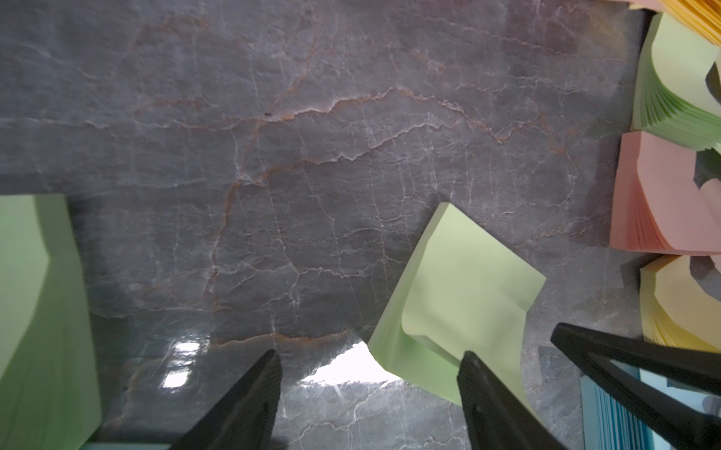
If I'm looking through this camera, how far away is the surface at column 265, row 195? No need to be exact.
4 in.
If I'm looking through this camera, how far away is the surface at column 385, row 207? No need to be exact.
5 in.
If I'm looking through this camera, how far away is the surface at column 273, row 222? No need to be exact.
4 in.
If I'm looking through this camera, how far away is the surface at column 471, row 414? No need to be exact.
3 in.
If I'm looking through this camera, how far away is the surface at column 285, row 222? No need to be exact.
4 in.
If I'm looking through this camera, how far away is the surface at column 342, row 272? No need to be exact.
4 in.
